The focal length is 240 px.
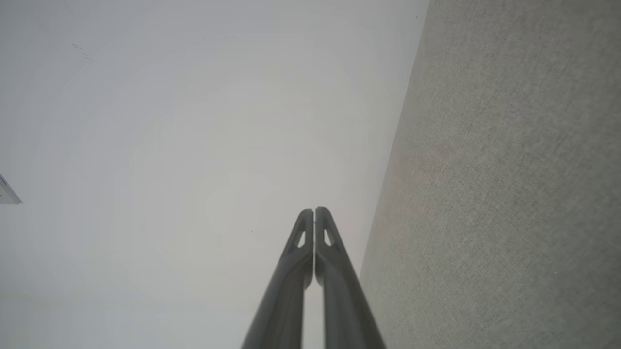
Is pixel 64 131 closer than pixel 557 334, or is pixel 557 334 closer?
pixel 557 334

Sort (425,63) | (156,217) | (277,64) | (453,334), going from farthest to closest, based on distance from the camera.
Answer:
(156,217) → (277,64) → (425,63) → (453,334)

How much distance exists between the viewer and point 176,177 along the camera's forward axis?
54.3cm

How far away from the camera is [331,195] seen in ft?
1.946

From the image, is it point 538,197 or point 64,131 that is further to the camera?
point 64,131

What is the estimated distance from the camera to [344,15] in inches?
17.76

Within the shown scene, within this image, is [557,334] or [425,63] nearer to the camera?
[557,334]

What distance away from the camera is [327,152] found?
55.0cm

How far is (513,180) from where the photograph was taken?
155 millimetres

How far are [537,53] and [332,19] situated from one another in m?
0.393

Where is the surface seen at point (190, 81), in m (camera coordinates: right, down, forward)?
(-0.235, -0.182, 0.464)

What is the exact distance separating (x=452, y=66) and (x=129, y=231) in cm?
72.6

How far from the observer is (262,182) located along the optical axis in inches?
22.23

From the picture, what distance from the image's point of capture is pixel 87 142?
1.608 feet

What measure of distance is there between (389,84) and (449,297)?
0.425 m

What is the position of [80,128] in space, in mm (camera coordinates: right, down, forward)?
(-475, -96, 477)

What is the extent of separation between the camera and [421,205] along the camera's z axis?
27.4 centimetres

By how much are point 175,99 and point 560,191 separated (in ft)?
1.842

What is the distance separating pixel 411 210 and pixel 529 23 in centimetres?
21.0

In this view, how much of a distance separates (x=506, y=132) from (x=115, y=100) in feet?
2.018

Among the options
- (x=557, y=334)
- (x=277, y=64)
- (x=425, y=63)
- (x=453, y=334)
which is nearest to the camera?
(x=557, y=334)

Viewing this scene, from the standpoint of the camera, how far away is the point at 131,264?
0.617m

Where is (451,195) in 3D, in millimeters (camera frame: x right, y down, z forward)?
(130, 20, 219)
